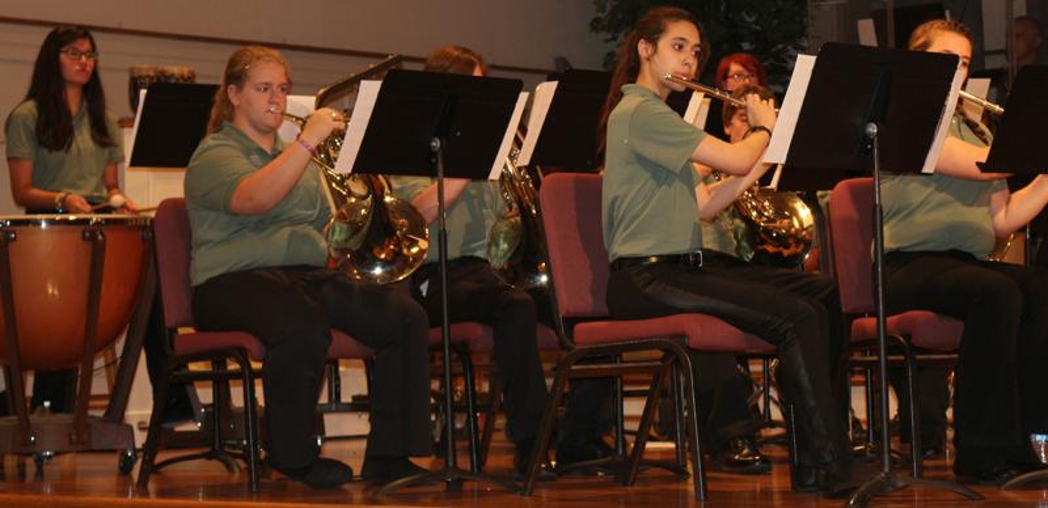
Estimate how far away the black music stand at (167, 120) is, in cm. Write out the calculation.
Endpoints: (127, 165), (218, 86)
Real size ≈ 38.6 cm
Size in the image = √((218 − 127)² + (165 − 86)²) = 121 px
Focal length ≈ 2960 px
Distance = focal length × real size / size in the image = 2960 × 38.6 / 121 = 944.3 cm
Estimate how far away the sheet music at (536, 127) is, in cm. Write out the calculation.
Endpoints: (548, 81), (519, 166)
Real size ≈ 25.5 cm
Size in the image = √((548 − 519)² + (166 − 81)²) = 90 px
Distance = focal length × real size / size in the image = 2960 × 25.5 / 90 = 838.7 cm
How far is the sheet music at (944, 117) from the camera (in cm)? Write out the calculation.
Endpoints: (964, 68), (927, 174)
Real size ≈ 24.5 cm
Size in the image = √((964 − 927)² + (174 − 68)²) = 112 px
Distance = focal length × real size / size in the image = 2960 × 24.5 / 112 = 647.5 cm
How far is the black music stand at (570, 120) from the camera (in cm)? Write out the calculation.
Endpoints: (565, 69), (566, 172)
Real size ≈ 29.4 cm
Size in the image = √((566 − 565)² + (172 − 69)²) = 103 px
Distance = focal length × real size / size in the image = 2960 × 29.4 / 103 = 844.9 cm
